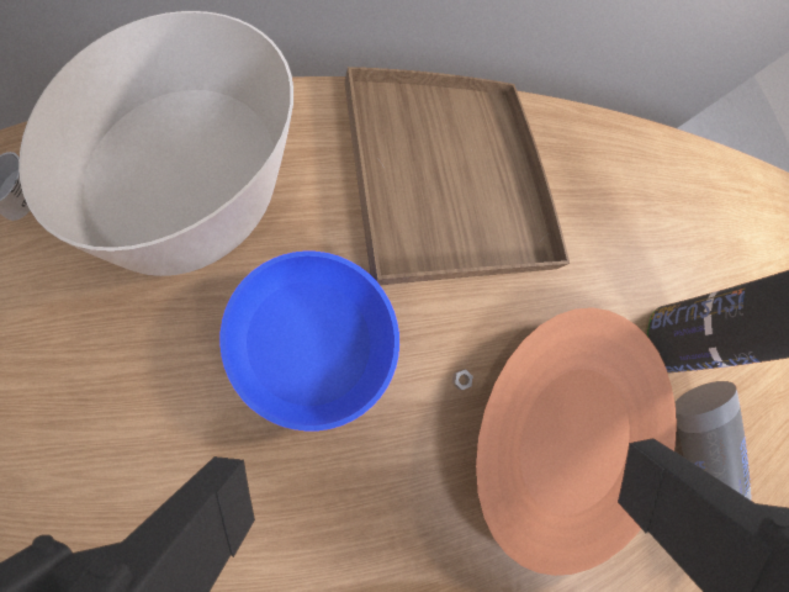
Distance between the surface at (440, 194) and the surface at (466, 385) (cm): 11.2
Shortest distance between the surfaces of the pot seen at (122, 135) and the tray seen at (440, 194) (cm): 4.3
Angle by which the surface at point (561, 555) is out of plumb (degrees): 64
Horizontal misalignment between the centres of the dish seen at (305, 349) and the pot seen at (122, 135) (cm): 12.2
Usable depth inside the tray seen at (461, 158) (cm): 1.2
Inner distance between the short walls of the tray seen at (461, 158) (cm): 13.6
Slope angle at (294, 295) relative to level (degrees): 0
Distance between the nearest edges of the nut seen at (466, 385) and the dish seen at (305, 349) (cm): 4.0
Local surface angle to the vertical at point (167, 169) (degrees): 90
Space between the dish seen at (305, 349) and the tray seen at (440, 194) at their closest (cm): 0.5
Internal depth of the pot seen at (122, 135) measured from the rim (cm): 5.8
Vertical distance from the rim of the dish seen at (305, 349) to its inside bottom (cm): 1.9
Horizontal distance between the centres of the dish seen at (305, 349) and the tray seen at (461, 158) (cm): 13.8
